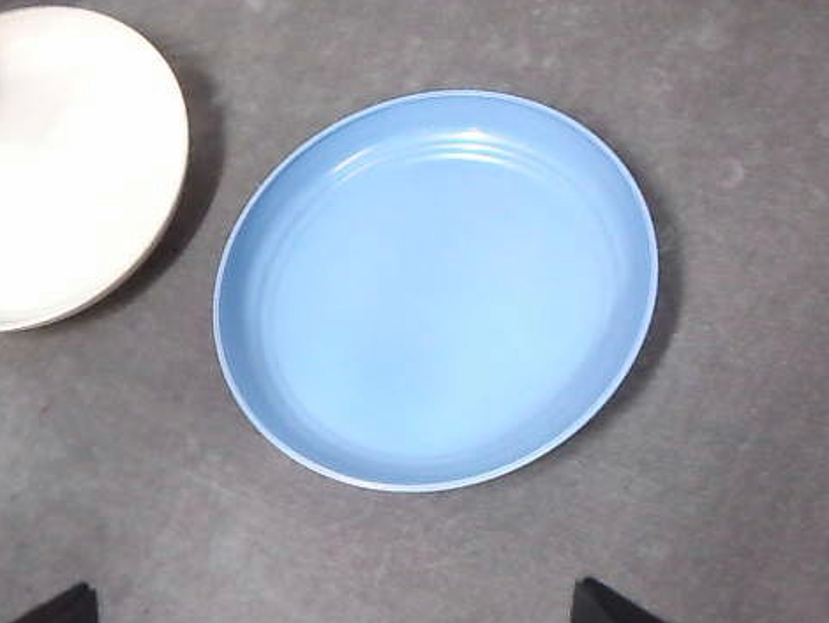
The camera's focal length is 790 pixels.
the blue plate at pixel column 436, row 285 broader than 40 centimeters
No
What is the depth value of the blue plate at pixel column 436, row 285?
That's 37.8 centimeters.
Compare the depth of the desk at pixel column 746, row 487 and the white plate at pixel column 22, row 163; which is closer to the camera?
It looks like the desk is nearer.
